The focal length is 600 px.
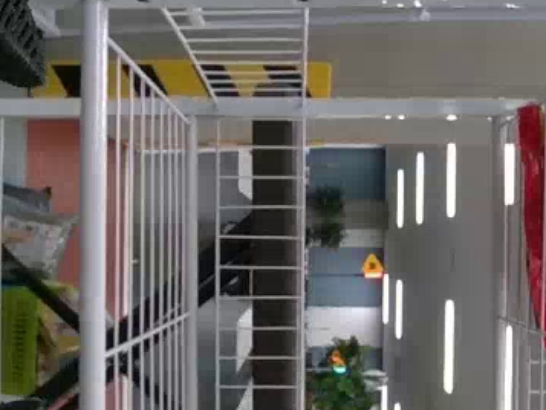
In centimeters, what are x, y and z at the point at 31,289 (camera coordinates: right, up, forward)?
(-44.9, -15.9, 111.7)

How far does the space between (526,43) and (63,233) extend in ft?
3.95

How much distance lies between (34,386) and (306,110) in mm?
900

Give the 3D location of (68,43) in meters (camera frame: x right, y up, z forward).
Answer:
(-0.534, 0.419, 1.602)

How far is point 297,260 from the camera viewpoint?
50.4 cm

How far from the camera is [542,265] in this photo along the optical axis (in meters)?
0.41

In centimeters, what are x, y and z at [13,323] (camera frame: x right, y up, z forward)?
(-50.5, -23.2, 116.3)

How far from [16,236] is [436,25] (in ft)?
3.67

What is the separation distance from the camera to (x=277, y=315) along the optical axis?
0.51 meters

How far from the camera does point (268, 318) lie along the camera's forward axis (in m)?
0.51

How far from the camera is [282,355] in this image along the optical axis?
50.1cm

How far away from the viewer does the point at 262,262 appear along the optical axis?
51.1 centimetres

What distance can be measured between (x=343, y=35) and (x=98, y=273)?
1.39 meters

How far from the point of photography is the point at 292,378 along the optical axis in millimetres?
499

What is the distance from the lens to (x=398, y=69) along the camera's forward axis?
1540 millimetres

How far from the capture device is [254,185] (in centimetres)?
51.9
